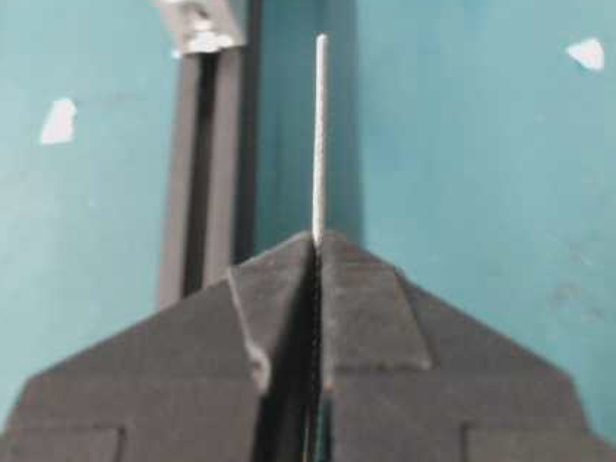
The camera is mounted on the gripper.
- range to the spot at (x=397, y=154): 29.2 centimeters
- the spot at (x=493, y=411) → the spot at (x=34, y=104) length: 29.1 centimeters
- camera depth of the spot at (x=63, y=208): 31.2 centimeters
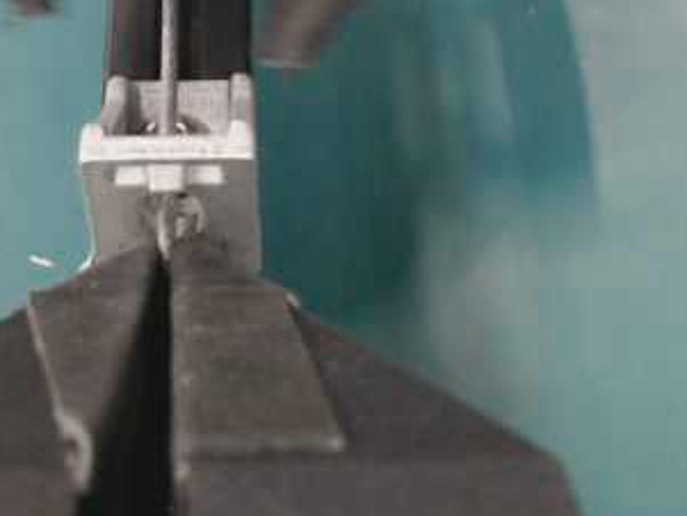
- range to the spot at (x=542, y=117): 23.9 centimeters
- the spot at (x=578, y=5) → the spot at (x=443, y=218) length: 4.8 centimeters
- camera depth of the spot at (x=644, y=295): 22.4 centimeters
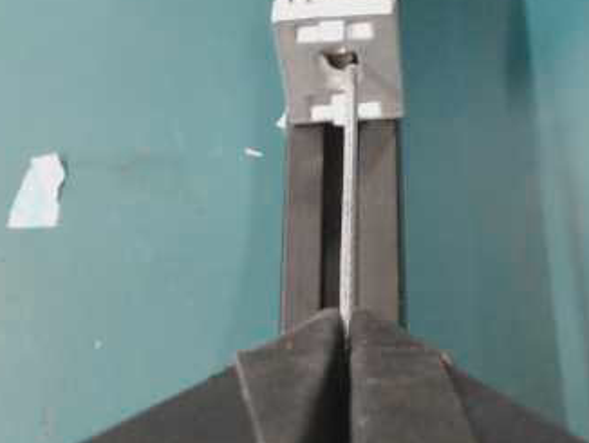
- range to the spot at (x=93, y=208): 25.1 centimeters
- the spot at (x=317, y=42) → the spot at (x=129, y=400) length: 8.0 centimeters
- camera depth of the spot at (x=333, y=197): 20.2 centimeters
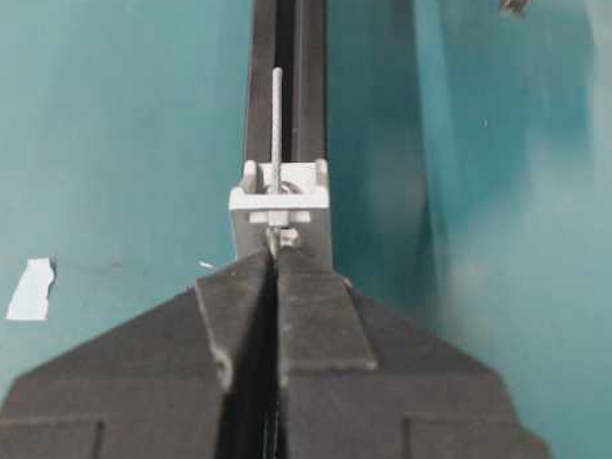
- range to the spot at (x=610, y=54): 26.1 centimeters
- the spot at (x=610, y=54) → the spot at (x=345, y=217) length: 9.9 centimeters
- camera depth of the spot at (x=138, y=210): 23.7 centimeters
